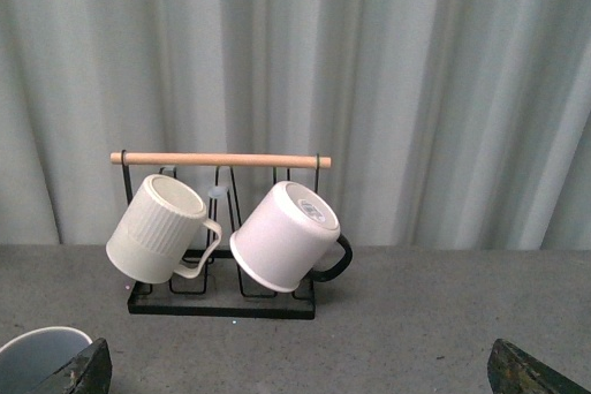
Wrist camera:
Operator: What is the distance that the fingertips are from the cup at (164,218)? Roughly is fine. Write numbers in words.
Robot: thirty-eight centimetres
